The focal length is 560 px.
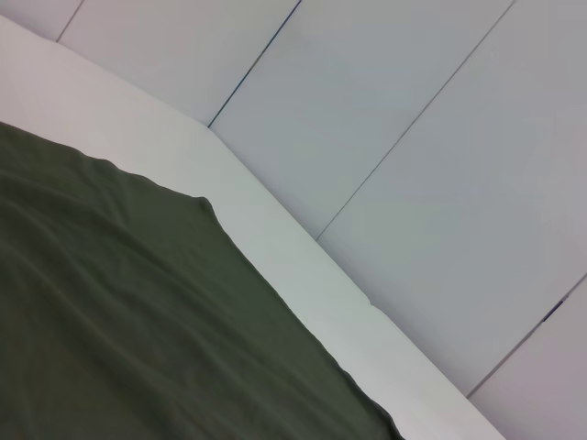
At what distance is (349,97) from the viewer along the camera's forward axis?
43.26 inches

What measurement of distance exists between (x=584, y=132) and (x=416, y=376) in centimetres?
46.1

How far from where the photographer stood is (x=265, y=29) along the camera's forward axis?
1.20 metres

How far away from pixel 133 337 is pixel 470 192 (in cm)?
71.3

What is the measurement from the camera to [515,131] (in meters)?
0.92

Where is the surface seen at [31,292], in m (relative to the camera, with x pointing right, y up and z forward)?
(-0.159, -0.043, 0.350)

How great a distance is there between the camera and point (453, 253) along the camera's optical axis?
0.95 meters

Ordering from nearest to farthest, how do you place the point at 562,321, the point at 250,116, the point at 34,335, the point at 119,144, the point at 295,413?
the point at 34,335 < the point at 295,413 < the point at 119,144 < the point at 562,321 < the point at 250,116

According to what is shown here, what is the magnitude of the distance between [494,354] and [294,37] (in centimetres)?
74.3

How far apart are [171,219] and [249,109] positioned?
65.9 centimetres

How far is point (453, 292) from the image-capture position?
0.94 metres

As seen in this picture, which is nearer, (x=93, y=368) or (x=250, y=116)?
(x=93, y=368)

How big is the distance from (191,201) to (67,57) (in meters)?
0.39

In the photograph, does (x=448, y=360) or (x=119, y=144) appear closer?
(x=119, y=144)

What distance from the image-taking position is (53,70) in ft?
2.64

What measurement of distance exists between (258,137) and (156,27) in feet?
0.98

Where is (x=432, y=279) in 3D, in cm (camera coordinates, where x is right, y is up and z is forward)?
(24.8, -9.4, 95.9)

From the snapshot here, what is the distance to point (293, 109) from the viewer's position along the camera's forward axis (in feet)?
3.83

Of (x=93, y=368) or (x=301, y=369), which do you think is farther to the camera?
(x=301, y=369)

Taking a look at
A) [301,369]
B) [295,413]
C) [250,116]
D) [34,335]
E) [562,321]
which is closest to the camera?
[34,335]

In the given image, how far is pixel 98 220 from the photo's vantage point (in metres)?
0.49

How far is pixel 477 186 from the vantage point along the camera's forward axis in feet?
3.09

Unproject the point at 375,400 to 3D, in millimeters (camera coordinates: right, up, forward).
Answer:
(93, -185, 591)
